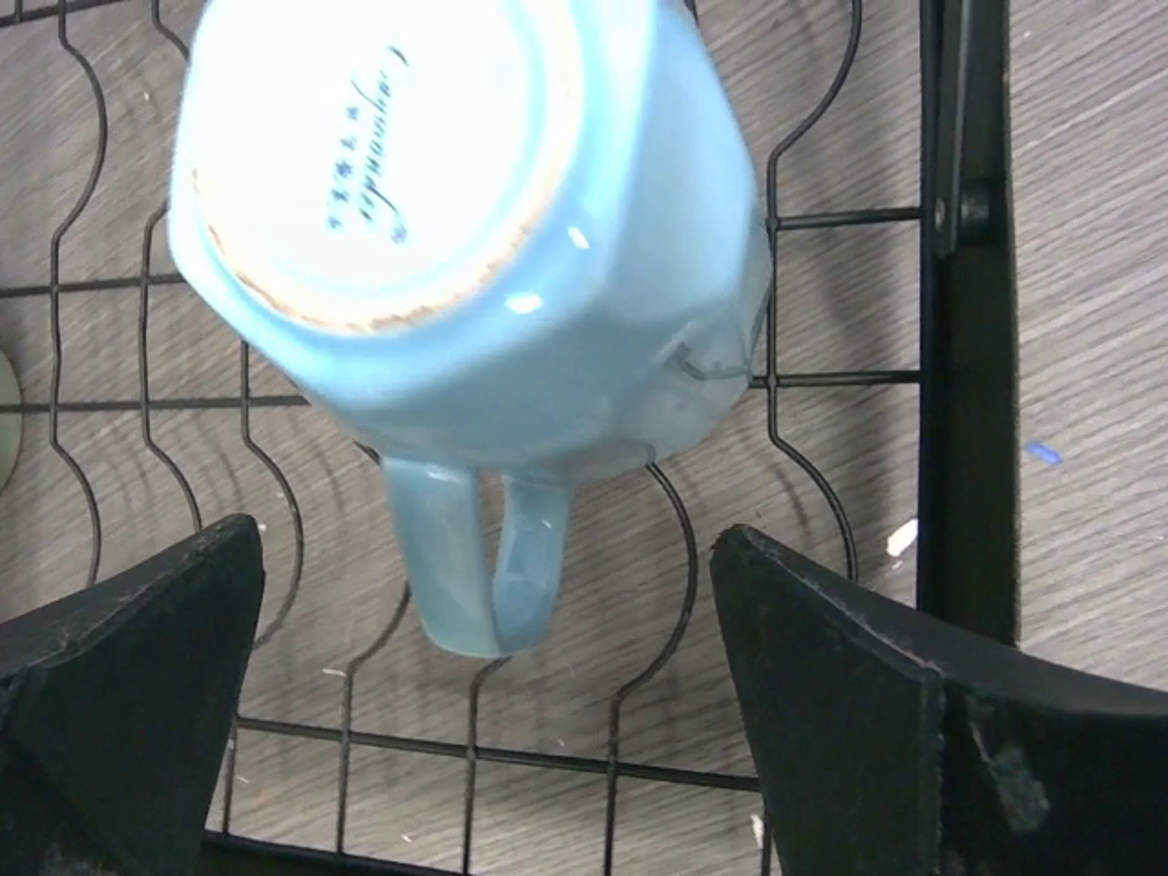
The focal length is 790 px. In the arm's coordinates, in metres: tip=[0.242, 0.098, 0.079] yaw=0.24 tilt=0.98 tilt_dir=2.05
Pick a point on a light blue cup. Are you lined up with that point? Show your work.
Light blue cup: at (464, 219)
Spot straight below the gripper: (485, 543)
Offset right in the picture ~ 0.021 m (measured in the arm's xy plane; from this camera angle, the point appears left of the landing spot)
Offset up in the picture ~ 0.038 m
Picture right, in the arm's axes = (cos(yaw), sin(yaw)) = (cos(0.24), sin(0.24)) = (0.971, 0.238)
Picture up, in the arm's axes = (-sin(yaw), cos(yaw)) = (-0.238, 0.971)
Move = offset right * picture right + offset up * picture up = 0.021 * (0.971, 0.238) + 0.038 * (-0.238, 0.971) = (0.011, 0.042) m
Target = tip + move = (0.242, 0.098) + (0.011, 0.042) = (0.253, 0.140) m
Distance to move = sqrt(0.011**2 + 0.042**2) = 0.043 m
Lined up (within 0.02 m)? 0.043 >= 0.02, so no
